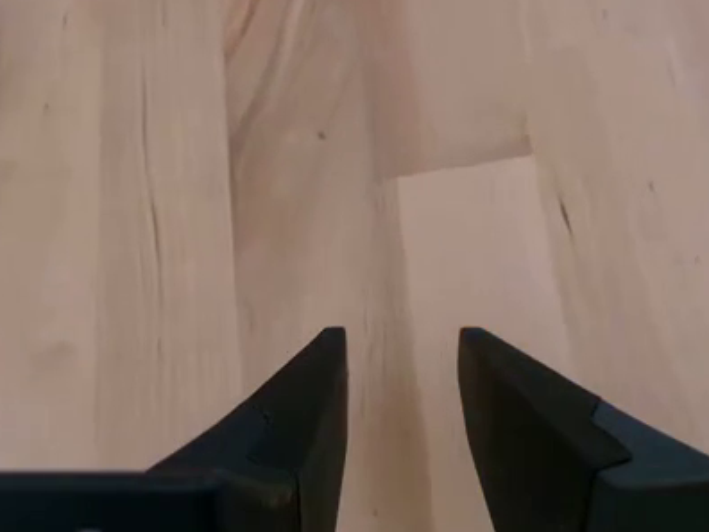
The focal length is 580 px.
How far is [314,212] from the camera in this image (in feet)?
0.570

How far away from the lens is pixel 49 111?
0.200 meters

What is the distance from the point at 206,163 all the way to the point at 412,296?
7.8cm

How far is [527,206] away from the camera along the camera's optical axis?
0.163 meters

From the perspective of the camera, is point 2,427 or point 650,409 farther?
point 2,427

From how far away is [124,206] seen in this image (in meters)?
0.186

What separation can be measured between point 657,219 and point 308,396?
0.122m

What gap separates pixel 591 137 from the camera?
0.164 metres

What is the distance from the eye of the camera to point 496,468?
0.291 feet

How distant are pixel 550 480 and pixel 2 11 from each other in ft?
0.804

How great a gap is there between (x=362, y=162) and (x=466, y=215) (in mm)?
35

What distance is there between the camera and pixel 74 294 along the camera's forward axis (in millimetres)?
182

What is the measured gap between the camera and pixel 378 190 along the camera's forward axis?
0.562 ft

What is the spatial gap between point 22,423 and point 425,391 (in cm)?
12.1

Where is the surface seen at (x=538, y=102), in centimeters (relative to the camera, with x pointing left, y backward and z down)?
(-5.4, -16.9, -4.8)

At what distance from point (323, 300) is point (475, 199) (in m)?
0.052

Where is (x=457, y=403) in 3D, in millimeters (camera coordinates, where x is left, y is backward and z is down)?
(-27, -155, 36)

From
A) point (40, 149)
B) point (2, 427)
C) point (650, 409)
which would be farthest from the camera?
point (40, 149)

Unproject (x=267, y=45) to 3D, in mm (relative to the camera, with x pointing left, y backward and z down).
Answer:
(29, -190, -73)

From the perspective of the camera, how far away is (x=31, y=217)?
0.627 feet

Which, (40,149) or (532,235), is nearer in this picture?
(532,235)

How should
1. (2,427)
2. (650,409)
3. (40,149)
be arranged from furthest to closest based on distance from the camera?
(40,149), (2,427), (650,409)

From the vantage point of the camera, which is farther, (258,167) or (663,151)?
(258,167)
